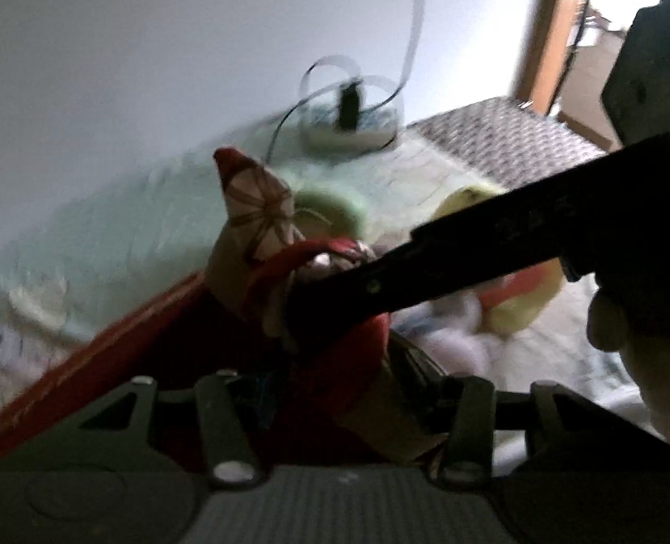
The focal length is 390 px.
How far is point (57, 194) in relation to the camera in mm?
435

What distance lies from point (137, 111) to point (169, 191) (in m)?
0.128

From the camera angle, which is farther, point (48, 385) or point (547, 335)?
point (547, 335)

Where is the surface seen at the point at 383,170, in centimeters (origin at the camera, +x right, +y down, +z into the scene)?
(7.1, -14.8, 55.2)

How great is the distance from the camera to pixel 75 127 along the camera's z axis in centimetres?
40.3

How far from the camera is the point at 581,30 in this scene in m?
1.030

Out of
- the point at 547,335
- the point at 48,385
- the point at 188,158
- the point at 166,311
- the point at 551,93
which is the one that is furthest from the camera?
the point at 551,93

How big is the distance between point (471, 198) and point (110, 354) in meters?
0.365

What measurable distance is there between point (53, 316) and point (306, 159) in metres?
0.403

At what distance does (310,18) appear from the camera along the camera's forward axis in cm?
54.2

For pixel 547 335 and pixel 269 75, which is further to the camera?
pixel 269 75

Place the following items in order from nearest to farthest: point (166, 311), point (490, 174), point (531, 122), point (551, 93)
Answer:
point (166, 311), point (490, 174), point (531, 122), point (551, 93)

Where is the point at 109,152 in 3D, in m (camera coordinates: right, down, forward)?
(-0.320, -0.164, 0.465)

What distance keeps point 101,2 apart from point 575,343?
683mm

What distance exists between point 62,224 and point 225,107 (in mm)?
306

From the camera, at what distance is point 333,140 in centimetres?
56.9

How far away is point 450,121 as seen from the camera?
939mm

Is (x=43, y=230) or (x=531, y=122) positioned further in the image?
(x=531, y=122)

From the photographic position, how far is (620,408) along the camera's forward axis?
298mm

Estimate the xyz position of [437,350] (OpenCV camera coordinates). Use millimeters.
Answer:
(69, 53, 252)

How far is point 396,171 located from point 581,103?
1796mm

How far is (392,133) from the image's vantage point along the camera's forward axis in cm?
57.5

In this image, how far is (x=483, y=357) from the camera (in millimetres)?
252
